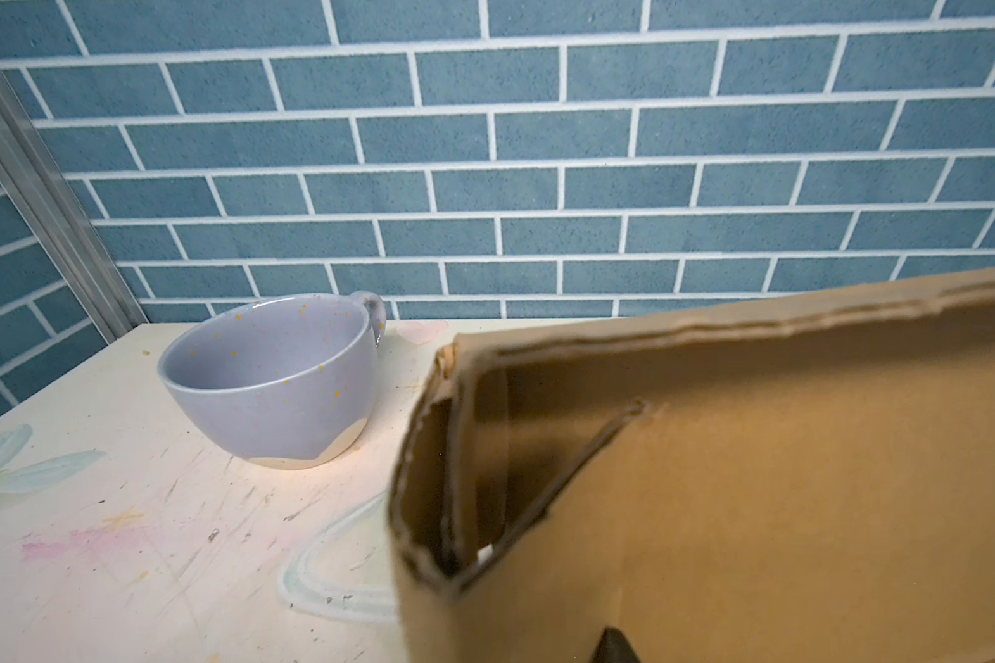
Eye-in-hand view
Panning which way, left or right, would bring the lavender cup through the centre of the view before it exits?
left
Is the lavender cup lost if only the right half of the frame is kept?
yes
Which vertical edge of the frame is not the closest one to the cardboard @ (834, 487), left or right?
left
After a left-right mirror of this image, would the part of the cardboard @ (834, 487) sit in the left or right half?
left
